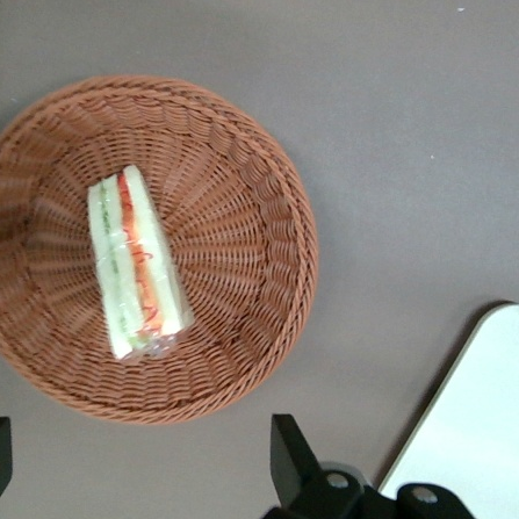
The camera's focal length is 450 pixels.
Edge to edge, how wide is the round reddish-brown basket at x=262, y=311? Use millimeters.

Around 290 mm, I'd say.

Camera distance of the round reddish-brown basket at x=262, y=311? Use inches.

Depth: 15.9 in.

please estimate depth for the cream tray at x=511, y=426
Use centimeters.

I'd say 45.3 cm.

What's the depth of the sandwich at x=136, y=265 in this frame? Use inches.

Approximately 12.8 in.

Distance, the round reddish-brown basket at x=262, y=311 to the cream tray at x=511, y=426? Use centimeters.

It comes to 29.1 cm.

